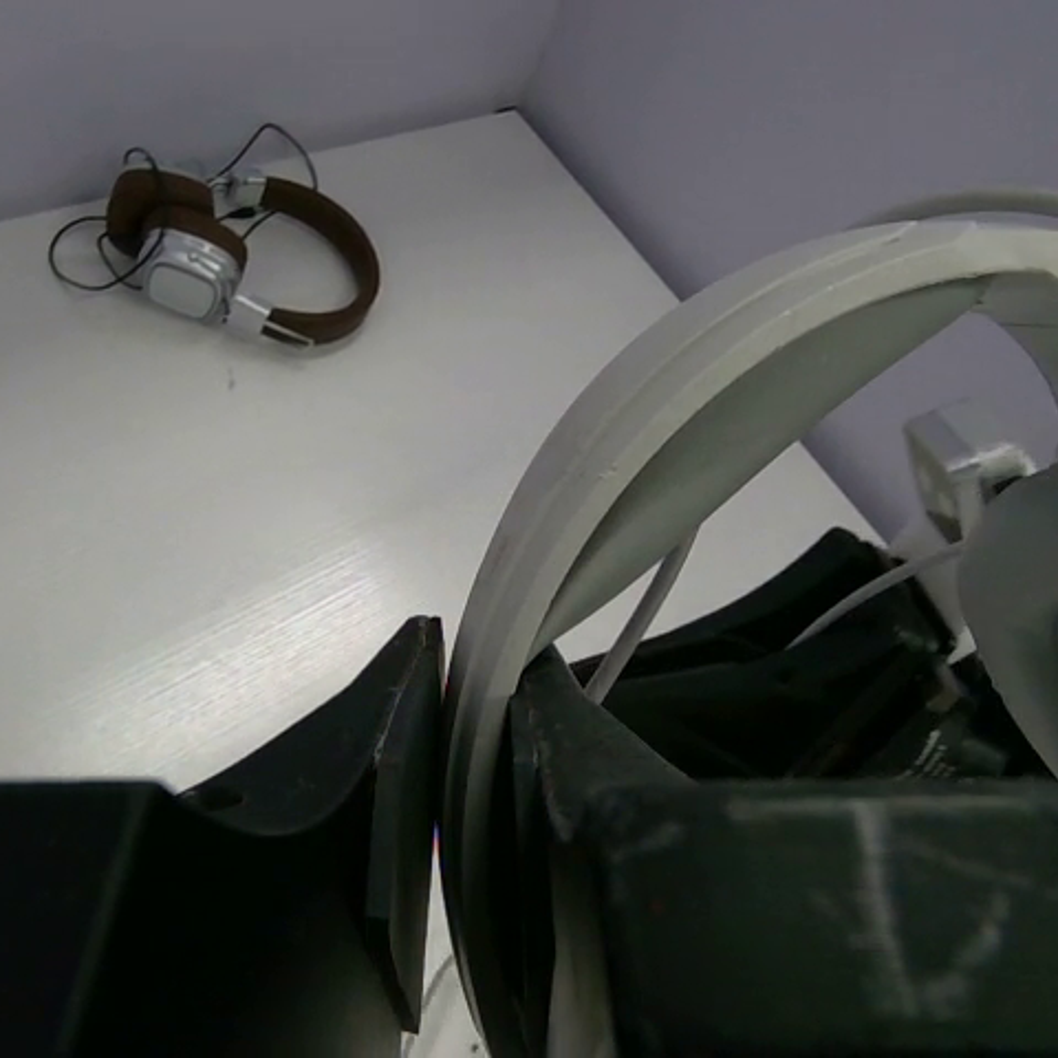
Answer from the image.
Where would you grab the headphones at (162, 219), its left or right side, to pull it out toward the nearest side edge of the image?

left

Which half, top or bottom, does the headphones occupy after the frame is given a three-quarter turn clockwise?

bottom

